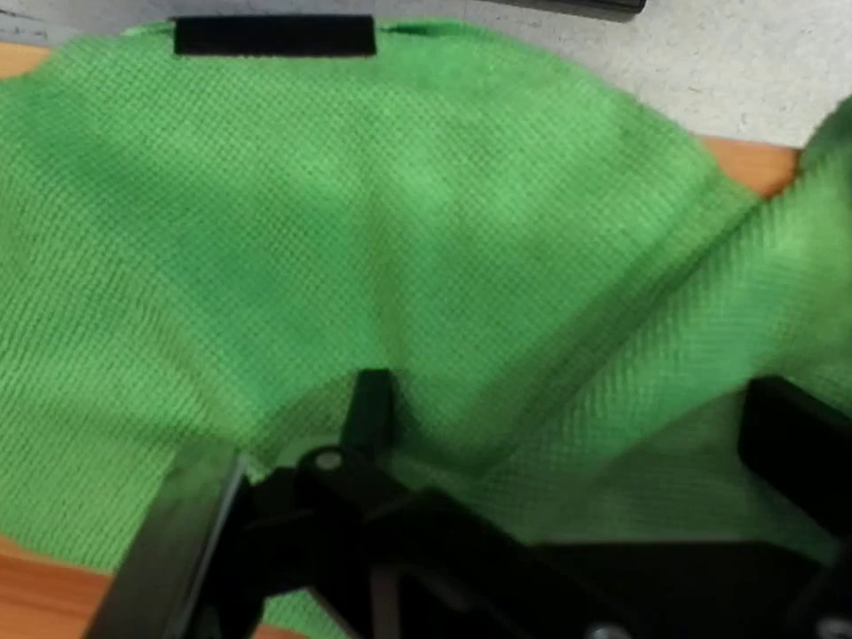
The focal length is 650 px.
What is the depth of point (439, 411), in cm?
15.4
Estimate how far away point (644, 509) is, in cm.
15.4
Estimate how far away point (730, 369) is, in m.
0.148
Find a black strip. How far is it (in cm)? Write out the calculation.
Location: (274, 36)
Opposite edges: (174, 36), (374, 36)
Size in pixels = 374 - 174 = 200 px
Real size ~ 4.7 cm
Distance = focal length * real size / size in pixels = 650 * 4.7 / 200 = 15.3 cm
